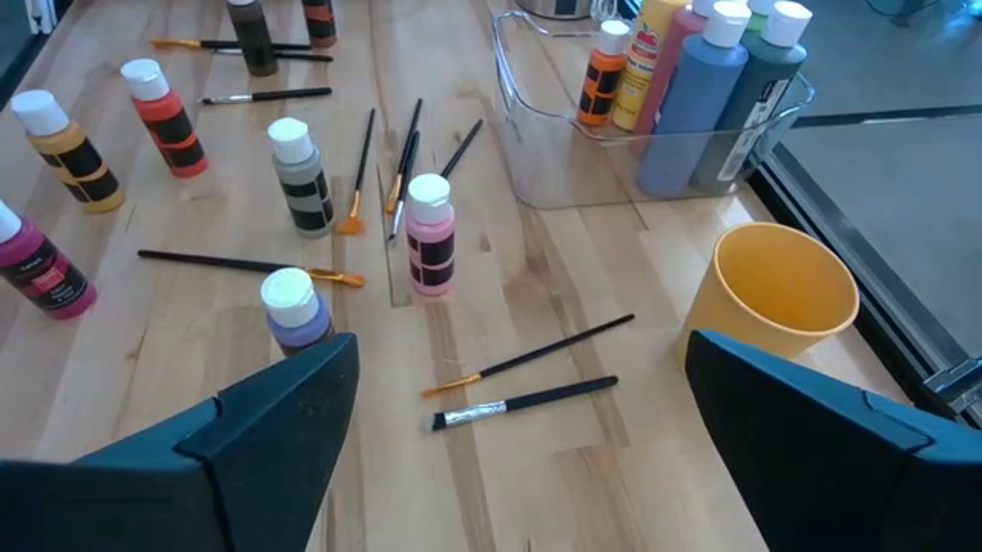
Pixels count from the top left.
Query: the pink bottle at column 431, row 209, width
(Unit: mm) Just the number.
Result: 31
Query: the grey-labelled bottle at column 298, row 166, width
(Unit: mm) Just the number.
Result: 31
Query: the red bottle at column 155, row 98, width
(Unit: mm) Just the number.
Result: 32
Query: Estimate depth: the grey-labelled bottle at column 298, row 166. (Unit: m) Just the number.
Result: 0.361
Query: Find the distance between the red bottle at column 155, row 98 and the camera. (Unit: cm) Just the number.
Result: 39.6
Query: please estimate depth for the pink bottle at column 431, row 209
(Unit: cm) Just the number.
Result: 31.7
